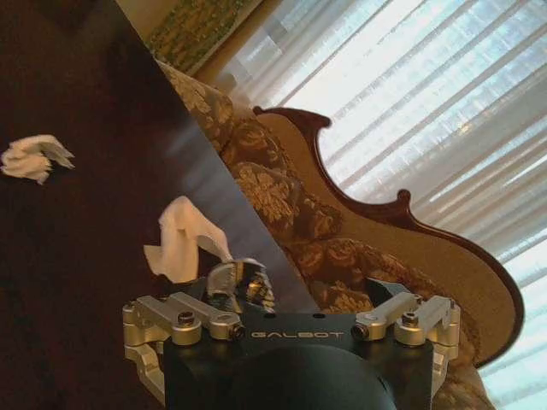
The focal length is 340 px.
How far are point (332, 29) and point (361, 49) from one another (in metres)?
0.27

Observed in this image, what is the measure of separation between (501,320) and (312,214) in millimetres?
915

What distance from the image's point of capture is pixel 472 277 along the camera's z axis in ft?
4.72

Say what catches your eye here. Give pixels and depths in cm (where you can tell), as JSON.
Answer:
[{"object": "small scrap", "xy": [34, 157], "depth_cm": 27.6}, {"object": "ball", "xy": [243, 282]}, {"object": "larger scrap", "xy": [184, 243], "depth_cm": 35.3}]

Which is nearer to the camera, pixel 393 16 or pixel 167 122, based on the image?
pixel 167 122

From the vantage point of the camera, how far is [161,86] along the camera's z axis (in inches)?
23.36

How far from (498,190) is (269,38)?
191.0 centimetres

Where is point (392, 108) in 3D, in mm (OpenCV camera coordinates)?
(800, -646, 2178)

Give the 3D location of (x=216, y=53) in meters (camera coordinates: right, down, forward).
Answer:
(-0.420, -1.206, 2.595)

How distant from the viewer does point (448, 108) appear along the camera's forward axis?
6.711 feet

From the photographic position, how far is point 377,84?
221.2 centimetres

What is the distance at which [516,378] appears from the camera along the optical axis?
193.3cm

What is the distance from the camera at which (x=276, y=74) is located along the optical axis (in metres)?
2.52

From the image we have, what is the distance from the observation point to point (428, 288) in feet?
4.36

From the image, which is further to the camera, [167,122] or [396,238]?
[396,238]

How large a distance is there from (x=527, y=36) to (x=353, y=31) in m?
1.00

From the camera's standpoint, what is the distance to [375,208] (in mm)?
1669

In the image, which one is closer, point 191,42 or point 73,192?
point 73,192
